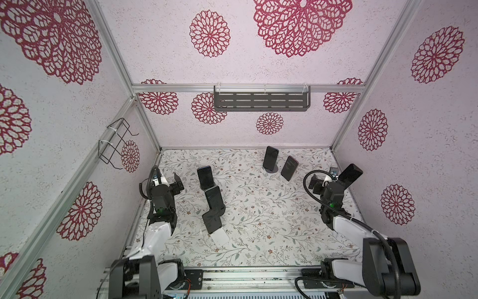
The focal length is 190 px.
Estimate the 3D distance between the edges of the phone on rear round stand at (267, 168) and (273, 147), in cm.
15.4
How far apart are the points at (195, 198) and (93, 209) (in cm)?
43.1
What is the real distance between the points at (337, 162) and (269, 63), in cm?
77.9
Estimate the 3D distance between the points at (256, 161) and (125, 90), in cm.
79.8
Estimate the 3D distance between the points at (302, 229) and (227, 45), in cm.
90.9
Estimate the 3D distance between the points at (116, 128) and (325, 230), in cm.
106.1
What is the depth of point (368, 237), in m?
0.479
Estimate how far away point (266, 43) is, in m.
0.813
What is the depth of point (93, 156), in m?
0.691
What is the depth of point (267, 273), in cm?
78.5
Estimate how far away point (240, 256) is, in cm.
81.5
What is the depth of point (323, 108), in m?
1.069
